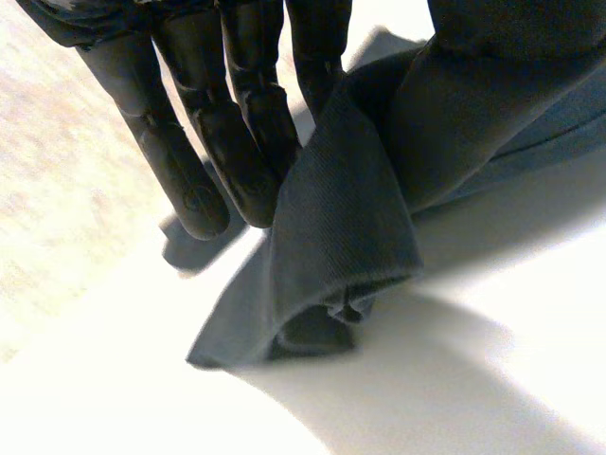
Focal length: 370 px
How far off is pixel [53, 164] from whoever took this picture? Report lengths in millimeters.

Around 548 millimeters.

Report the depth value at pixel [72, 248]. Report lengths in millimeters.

577 millimeters from the camera.

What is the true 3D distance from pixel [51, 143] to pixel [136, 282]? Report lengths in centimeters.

Estimated: 27.0 centimeters.

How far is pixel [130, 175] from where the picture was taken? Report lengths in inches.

The camera is 23.6 inches from pixel [130, 175].

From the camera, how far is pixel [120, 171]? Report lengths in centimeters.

Roughly 59.2 centimeters from the viewpoint.

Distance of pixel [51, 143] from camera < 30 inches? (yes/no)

yes

